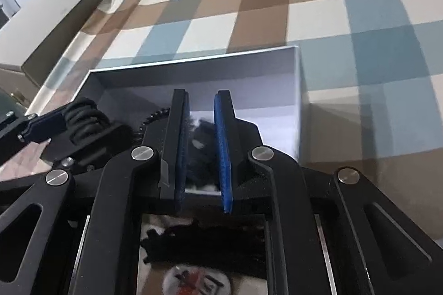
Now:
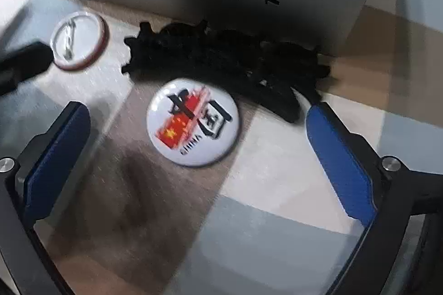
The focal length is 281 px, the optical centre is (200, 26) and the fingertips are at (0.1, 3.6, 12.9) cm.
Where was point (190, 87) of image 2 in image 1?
[190, 269]
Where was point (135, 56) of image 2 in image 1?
[149, 253]
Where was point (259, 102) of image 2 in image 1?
[243, 272]
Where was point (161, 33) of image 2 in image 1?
[160, 235]
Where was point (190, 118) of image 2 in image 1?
[193, 289]
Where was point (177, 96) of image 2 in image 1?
[181, 275]
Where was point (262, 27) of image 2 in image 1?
[241, 220]
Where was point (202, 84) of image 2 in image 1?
[198, 266]
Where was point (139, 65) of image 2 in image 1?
[152, 258]
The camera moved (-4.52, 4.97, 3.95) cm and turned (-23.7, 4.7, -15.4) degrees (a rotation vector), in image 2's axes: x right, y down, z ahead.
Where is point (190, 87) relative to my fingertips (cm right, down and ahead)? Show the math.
In image 1: (190, 269)
Lens distortion: too large to triangulate
Depth ~ 12.9 cm
Right of the camera = (x - centre x) * depth / focal length = (190 - 200) * 12.9 / 281 = -0.5 cm
Down from the camera = (y - centre y) * depth / focal length = (87 - 26) * 12.9 / 281 = 2.8 cm
From the fingertips = (right, down, depth) - fingertips = (-0.5, 2.8, 12.9) - (0.1, 3.6, 12.9) = (-0.6, -0.8, 0.0) cm
Between the fingers? yes
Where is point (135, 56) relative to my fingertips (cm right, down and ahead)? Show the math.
In image 1: (149, 253)
Lens distortion: too large to triangulate
Depth ~ 13.7 cm
Right of the camera = (x - centre x) * depth / focal length = (135 - 200) * 13.7 / 281 = -3.2 cm
Down from the camera = (y - centre y) * depth / focal length = (56 - 26) * 13.7 / 281 = 1.5 cm
From the fingertips = (right, down, depth) - fingertips = (-3.2, 1.5, 13.7) - (0.1, 3.6, 12.9) = (-3.3, -2.1, 0.8) cm
Between the fingers? no
